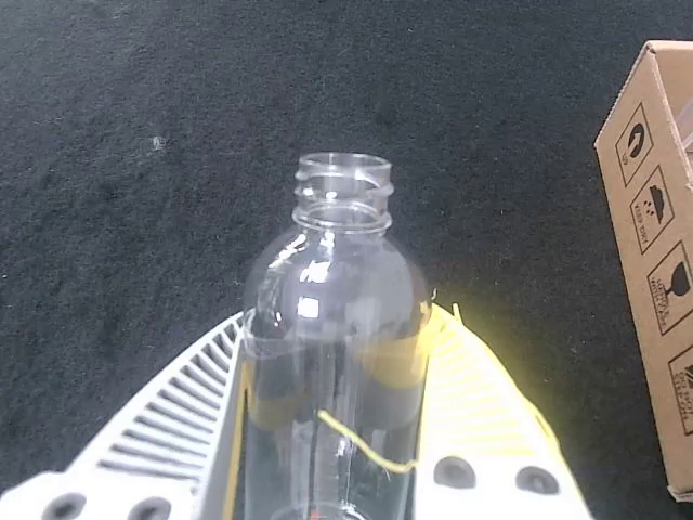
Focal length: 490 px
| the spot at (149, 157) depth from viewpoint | 0.246 m. |
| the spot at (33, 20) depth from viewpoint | 0.328 m. |
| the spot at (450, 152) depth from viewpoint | 0.239 m. |
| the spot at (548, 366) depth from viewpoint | 0.175 m. |
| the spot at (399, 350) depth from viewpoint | 0.108 m. |
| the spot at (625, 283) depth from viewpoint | 0.192 m. |
